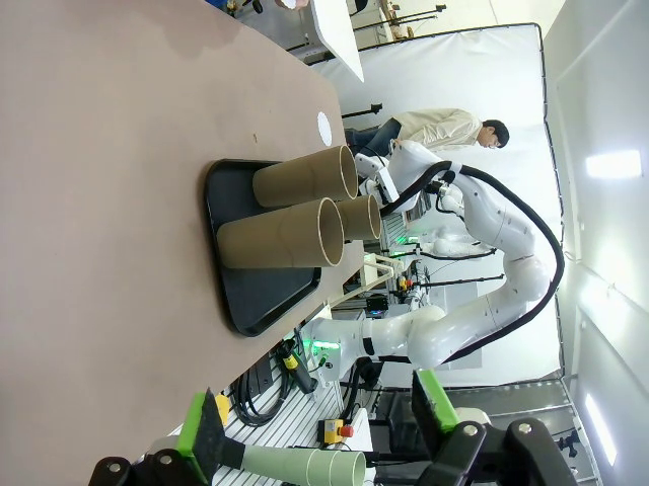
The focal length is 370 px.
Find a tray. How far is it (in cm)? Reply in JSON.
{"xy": [260, 296], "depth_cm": 57.5}
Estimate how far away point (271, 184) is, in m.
0.55
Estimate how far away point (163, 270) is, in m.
0.38
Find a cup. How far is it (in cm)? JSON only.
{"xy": [320, 174], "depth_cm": 51.8}
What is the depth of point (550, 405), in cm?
290.3
